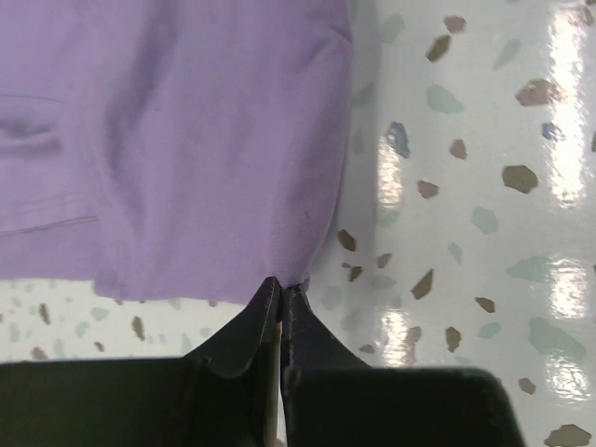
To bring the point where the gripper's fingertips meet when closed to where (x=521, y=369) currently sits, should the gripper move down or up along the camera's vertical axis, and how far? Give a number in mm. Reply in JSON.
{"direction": "down", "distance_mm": 46}

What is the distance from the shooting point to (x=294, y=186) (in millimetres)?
167

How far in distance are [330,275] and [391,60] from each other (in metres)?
0.120

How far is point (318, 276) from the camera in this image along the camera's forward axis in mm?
213

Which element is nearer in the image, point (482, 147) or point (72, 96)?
point (482, 147)

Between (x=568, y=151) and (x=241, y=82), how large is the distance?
172 mm

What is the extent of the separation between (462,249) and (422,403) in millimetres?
167

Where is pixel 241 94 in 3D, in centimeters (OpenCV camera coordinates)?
(-3.7, -7.8, 21.3)

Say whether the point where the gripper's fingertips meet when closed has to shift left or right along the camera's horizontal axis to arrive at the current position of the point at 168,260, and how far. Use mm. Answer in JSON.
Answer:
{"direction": "left", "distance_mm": 83}

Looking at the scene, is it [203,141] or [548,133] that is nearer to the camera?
[548,133]

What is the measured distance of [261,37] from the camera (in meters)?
0.204

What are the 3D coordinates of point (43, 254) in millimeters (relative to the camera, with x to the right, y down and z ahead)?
(-213, 23, 293)

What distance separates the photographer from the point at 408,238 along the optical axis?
193mm

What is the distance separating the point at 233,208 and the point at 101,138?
0.338 ft

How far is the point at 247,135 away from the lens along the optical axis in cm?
21.5

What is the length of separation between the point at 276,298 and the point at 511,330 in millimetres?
130

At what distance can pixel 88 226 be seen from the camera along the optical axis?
0.270m

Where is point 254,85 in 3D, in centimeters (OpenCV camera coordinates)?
(-2.9, -8.2, 20.9)

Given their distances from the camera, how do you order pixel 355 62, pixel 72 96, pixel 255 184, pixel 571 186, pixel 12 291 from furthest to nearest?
pixel 12 291
pixel 72 96
pixel 255 184
pixel 355 62
pixel 571 186

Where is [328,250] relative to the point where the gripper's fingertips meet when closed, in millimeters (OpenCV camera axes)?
(22, -10, 62)

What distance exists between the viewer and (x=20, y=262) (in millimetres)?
304

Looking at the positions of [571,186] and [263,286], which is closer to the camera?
[263,286]

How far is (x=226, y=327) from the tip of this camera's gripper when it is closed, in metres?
0.056

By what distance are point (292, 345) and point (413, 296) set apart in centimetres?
12.8

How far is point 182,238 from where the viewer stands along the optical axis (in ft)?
0.781

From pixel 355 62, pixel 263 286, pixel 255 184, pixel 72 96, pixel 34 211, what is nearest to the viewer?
pixel 263 286

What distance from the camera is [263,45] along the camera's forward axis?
204 mm
